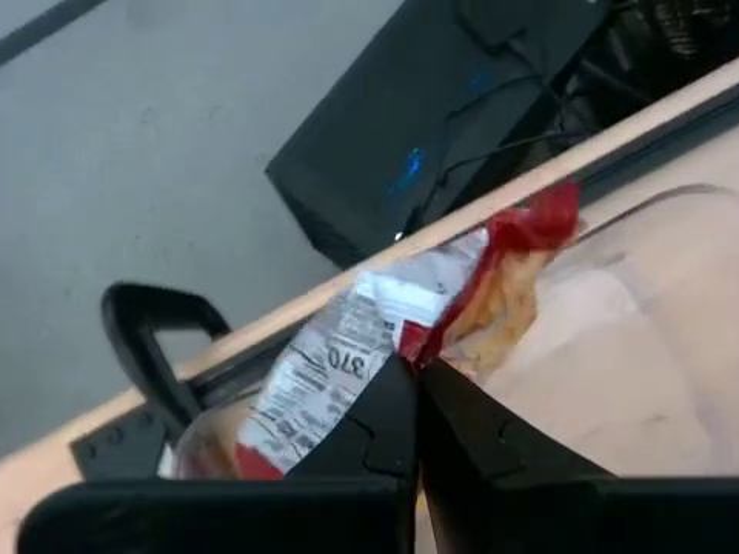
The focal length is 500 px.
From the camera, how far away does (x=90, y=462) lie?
11.20 inches

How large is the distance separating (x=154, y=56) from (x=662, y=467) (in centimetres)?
140.8

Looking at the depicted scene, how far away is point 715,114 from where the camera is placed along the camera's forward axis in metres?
0.273

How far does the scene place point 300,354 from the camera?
115 mm

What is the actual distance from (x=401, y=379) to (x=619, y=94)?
3.109 feet

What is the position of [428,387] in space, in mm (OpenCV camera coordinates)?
(10, 19, 87)

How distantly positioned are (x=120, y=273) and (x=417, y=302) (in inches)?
50.50

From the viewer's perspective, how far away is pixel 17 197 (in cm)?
127.6

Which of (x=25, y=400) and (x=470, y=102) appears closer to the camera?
(x=470, y=102)

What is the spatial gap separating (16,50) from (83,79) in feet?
0.746

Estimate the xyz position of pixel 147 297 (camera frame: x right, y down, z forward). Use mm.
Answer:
(-137, 13, 303)

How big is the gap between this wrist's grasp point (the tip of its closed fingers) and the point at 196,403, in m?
0.210

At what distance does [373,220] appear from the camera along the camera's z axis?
2.179 feet

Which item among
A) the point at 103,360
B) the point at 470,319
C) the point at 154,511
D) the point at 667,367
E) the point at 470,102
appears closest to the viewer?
the point at 154,511

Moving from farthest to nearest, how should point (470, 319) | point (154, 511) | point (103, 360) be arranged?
point (103, 360) → point (470, 319) → point (154, 511)

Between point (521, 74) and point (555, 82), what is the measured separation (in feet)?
0.151

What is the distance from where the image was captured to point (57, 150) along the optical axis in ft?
4.196

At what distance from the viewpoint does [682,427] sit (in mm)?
274

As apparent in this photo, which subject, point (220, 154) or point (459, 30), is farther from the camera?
point (220, 154)

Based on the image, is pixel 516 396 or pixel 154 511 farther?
pixel 516 396

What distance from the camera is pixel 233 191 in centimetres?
121.4

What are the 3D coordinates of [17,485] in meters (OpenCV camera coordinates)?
(-0.227, 0.135, 0.313)

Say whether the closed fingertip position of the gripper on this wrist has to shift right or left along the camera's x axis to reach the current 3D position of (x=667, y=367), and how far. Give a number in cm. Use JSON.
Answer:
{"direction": "right", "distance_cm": 15.8}

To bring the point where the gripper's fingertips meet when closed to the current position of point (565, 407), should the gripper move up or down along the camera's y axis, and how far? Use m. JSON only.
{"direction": "down", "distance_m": 0.053}

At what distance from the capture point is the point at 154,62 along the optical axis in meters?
1.276

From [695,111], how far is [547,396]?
0.574 feet

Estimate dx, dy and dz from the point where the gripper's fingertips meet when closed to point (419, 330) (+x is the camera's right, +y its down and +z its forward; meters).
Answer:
(0.002, -0.009, -0.006)
